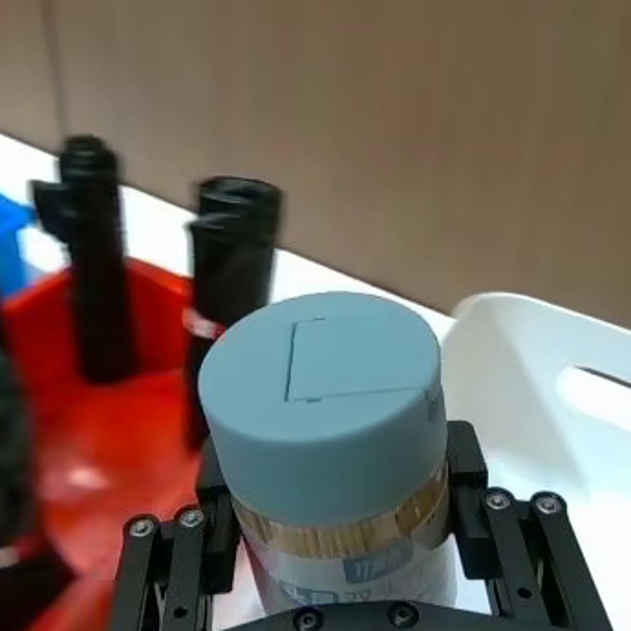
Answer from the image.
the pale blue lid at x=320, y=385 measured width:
3.9 centimetres.
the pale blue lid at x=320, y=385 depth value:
12.4 centimetres.
